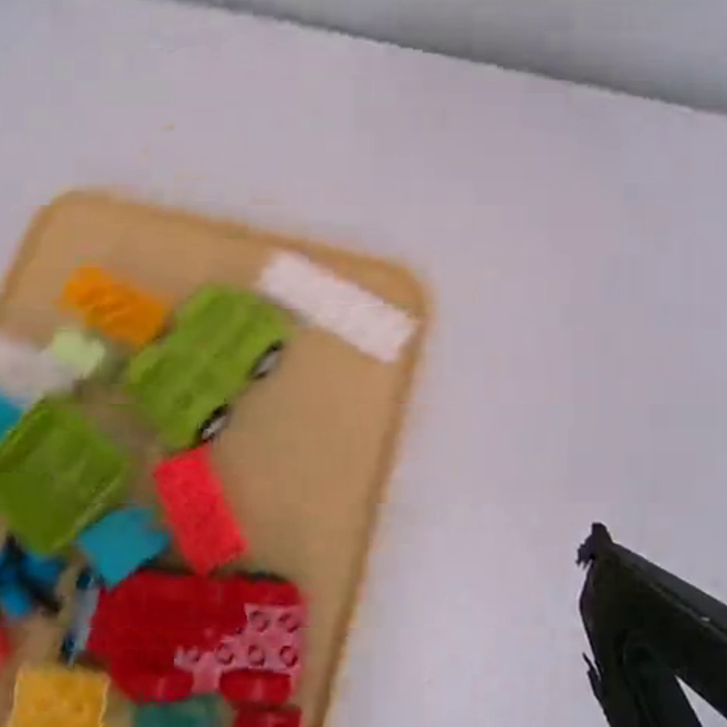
How far left or right should I steer the arm to line up with the tray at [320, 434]? (Unit: cm) Answer: Looks like 1.9 centimetres to the right.
Relative to my gripper, is the orange block at [114, 306] on the left or the right? Answer: My answer: left.
In which direction and by how much should the end effector translate sideways to align with the green hollow block at [53, 476]? (Unit: cm) Answer: My estimate is 12.6 centimetres to the left.
Can you tell me how I should move the hand, sideways, vertically and forward or back, to get to the yellow block at [59, 699]? (Unit: cm) Answer: Should be 11.4 centimetres to the left, 21.3 centimetres down and 12.5 centimetres forward.
